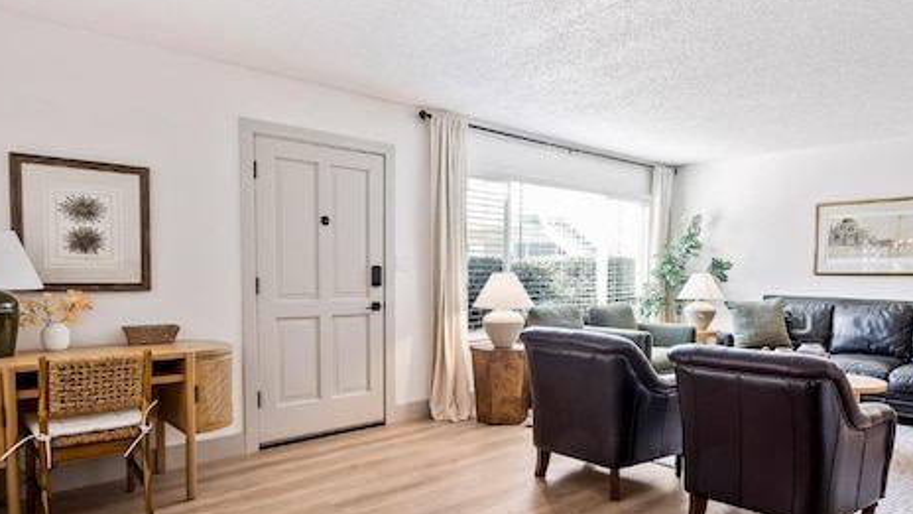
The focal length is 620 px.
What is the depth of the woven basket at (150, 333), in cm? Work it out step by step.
Edges: (123, 335), (179, 333)
Real span ~ 32.7 cm
Span in pixels = sqrt((179 - 123)**2 + (335 - 333)**2) = 56 px
Distance from the camera = focal length * real span / span in pixels = 620 * 32.7 / 56 = 362.0 cm
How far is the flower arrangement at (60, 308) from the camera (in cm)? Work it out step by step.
Edges: (19, 310), (94, 305)
Real span ~ 39.3 cm
Span in pixels = sqrt((94 - 19)**2 + (310 - 305)**2) = 75 px
Distance from the camera = focal length * real span / span in pixels = 620 * 39.3 / 75 = 324.9 cm
